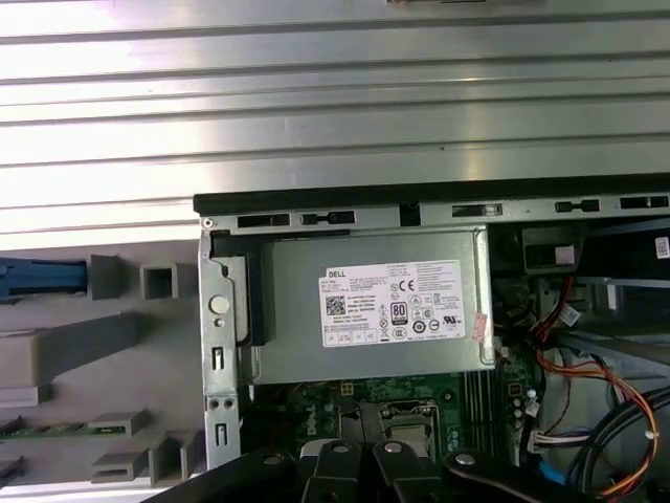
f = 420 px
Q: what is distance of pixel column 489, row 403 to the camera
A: Estimated at 35.9 centimeters.
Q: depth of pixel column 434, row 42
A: Approximately 39.1 centimeters.
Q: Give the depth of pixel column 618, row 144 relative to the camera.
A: The camera is 39.2 centimeters from pixel column 618, row 144.
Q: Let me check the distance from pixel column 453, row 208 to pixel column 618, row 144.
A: My estimate is 28.4 centimeters.
